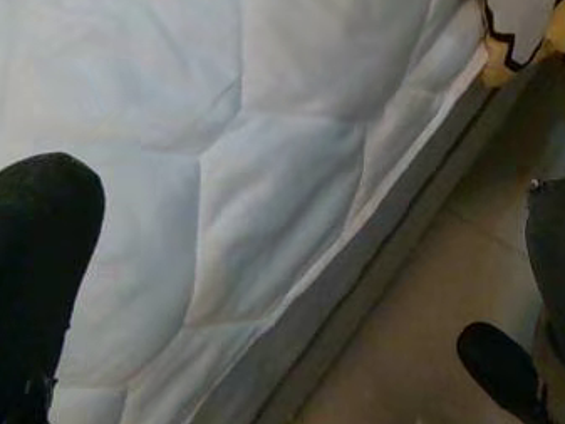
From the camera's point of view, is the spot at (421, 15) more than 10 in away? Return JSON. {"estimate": true}
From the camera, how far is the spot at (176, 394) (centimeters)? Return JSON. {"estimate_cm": 33.6}
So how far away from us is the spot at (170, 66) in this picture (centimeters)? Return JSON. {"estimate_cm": 32.6}
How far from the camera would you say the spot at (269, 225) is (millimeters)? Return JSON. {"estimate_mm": 349}
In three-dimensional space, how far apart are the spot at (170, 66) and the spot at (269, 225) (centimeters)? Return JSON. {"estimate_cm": 9.3}
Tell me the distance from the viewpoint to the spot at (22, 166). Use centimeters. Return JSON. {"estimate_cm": 9.0}
